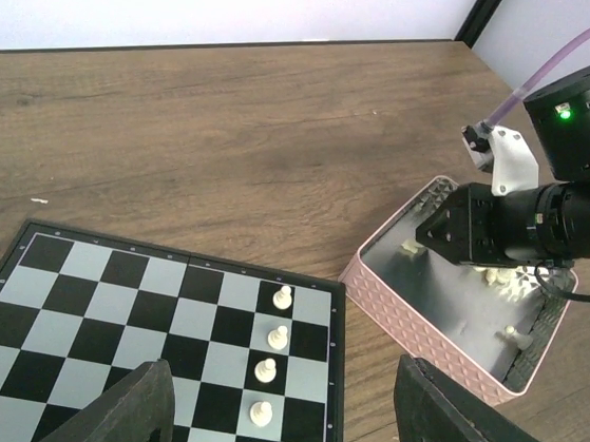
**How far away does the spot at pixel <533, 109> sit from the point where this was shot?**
264 millimeters

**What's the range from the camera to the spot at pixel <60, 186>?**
388 millimeters

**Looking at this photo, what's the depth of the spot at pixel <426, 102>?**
630 millimeters

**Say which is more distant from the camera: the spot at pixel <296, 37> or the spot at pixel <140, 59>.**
the spot at pixel <296, 37>

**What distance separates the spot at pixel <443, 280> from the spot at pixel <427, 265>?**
21 millimeters

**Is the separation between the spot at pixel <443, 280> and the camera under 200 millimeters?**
no

